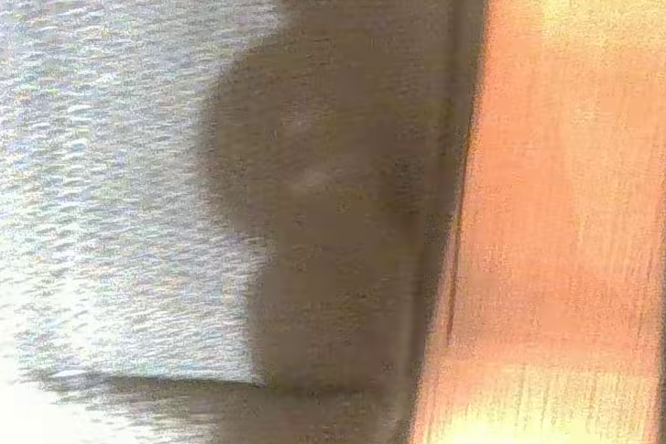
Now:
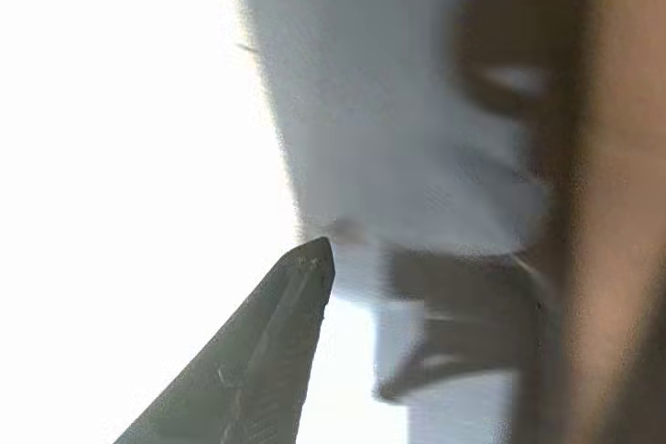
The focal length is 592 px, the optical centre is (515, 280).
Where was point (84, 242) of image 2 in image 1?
out of view
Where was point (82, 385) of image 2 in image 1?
out of view
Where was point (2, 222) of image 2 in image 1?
out of view
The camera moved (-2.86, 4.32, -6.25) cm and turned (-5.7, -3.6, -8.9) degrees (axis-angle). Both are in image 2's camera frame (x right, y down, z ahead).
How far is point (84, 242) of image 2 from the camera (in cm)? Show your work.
Same point in image 1: out of view, so can't triangulate
Depth ≈ 20.3 cm
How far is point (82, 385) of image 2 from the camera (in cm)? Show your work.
Same point in image 1: out of view, so can't triangulate
Depth ≈ 21.9 cm
